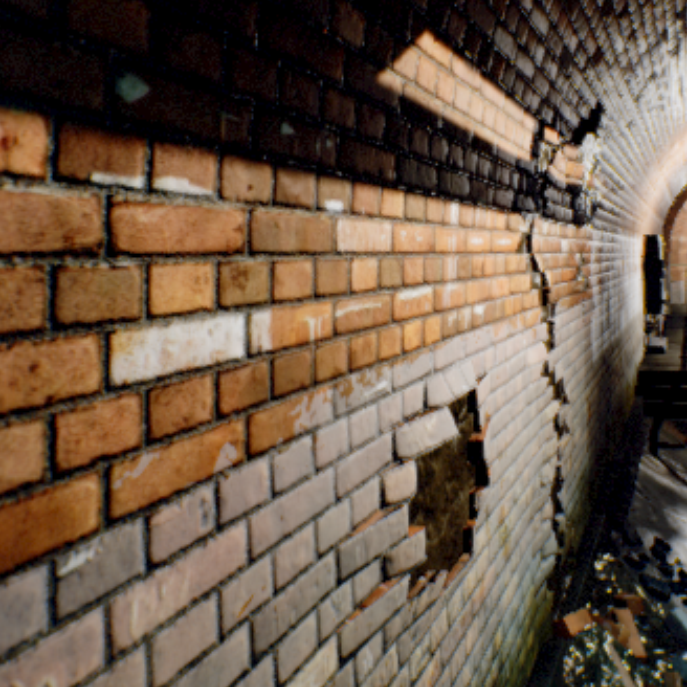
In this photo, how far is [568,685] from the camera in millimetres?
3332

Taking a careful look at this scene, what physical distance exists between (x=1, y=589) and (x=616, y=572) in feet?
13.9

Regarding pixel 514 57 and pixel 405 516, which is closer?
pixel 405 516

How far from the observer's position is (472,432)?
7.98ft

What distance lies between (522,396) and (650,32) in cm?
282

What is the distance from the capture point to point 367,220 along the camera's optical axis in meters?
1.62

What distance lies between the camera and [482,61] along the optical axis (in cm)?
216

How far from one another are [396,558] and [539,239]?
2089 millimetres

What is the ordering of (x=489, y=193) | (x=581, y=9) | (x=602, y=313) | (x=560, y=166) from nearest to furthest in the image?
(x=489, y=193) < (x=581, y=9) < (x=560, y=166) < (x=602, y=313)

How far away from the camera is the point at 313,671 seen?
1517mm

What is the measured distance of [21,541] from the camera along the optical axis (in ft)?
2.92

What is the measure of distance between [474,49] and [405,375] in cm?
109

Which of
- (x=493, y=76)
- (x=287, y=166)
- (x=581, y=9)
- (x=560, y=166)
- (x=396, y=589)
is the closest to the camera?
(x=287, y=166)

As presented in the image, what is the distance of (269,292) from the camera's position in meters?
1.29

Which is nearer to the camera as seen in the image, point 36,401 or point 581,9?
point 36,401

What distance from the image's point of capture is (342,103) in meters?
1.44

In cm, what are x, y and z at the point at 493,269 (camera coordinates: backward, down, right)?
(-263, -31, 61)

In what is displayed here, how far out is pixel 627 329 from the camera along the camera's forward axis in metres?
8.00

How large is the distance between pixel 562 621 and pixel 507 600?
795 mm

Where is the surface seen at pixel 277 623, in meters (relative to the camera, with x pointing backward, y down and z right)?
(-1.39, 0.52, -0.11)

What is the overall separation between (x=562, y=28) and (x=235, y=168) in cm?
229

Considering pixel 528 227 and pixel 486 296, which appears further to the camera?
pixel 528 227

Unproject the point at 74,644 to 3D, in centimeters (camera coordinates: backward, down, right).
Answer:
(-97, 38, -34)
